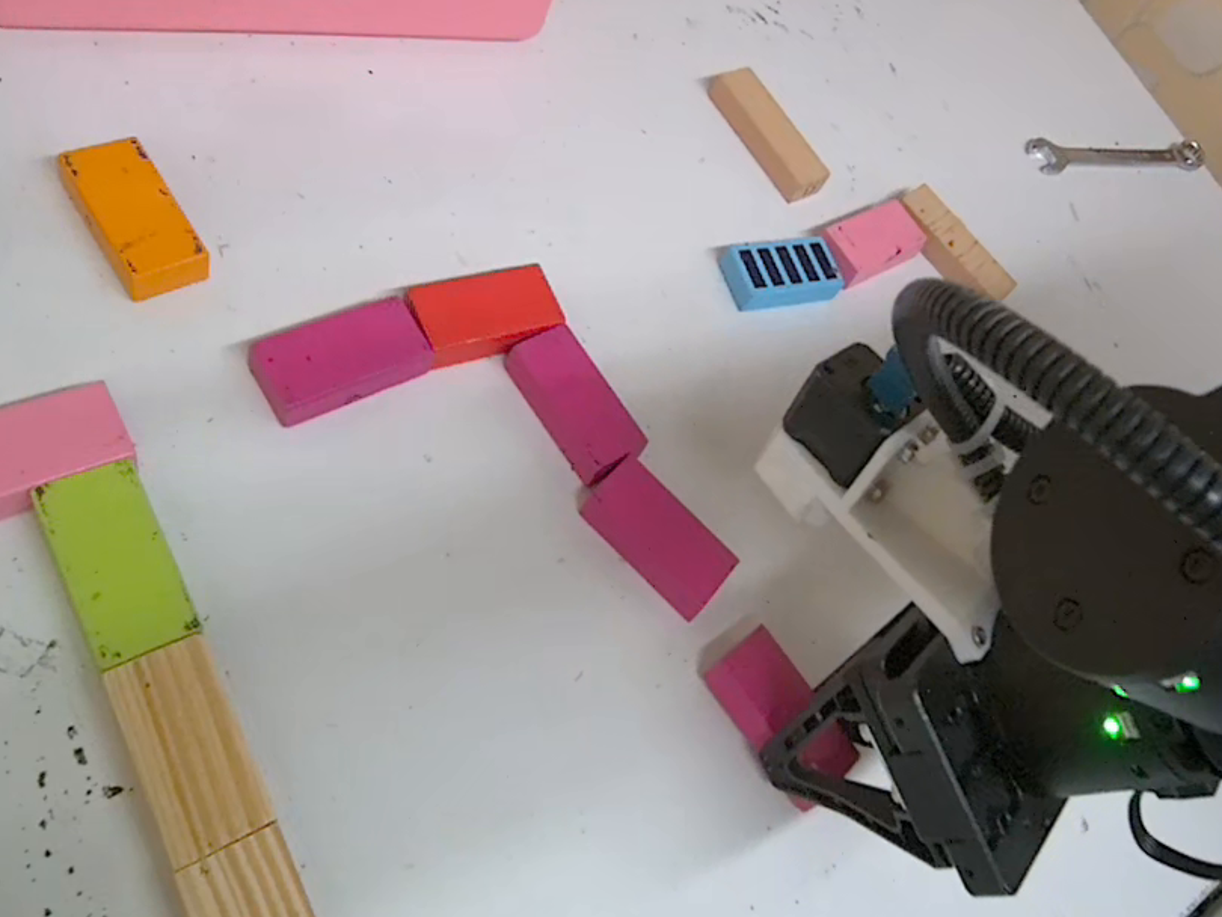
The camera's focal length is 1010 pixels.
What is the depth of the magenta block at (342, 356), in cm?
36.1
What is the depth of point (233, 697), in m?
0.315
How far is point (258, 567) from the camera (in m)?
0.336
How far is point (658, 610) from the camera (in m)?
0.385
